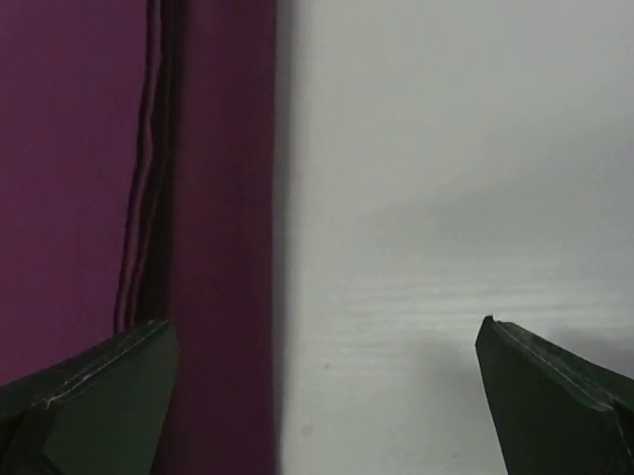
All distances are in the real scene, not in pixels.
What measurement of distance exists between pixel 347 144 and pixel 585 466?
0.199m

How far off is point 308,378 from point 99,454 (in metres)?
0.155

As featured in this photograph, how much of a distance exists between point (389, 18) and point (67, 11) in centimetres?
18.2

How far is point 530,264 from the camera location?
20.9 centimetres

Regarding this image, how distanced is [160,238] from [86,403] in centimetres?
15.5

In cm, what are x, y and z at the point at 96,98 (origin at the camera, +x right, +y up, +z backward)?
(-11.2, 7.1, -27.6)

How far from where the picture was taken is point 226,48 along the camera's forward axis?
0.868 feet

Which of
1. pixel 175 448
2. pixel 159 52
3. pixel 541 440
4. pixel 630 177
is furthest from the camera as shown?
pixel 159 52

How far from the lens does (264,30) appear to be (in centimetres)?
28.0

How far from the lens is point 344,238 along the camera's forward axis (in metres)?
0.255

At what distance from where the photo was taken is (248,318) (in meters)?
0.254

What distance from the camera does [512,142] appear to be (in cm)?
22.3

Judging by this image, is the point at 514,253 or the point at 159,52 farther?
the point at 159,52

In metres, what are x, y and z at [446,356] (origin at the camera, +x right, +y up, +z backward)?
(0.054, -0.049, -0.218)

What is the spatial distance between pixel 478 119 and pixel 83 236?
0.649ft

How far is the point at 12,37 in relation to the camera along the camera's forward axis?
338 millimetres

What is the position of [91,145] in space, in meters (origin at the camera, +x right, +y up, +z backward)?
(-0.114, 0.046, -0.272)

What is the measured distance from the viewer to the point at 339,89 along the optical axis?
27.4 cm

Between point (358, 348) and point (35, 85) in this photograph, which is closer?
point (358, 348)

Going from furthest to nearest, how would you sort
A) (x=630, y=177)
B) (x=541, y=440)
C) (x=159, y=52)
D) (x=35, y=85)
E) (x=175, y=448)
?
(x=35, y=85)
(x=159, y=52)
(x=175, y=448)
(x=630, y=177)
(x=541, y=440)

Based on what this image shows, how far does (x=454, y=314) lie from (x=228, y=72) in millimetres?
158

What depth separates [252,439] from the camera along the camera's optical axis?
0.241 m
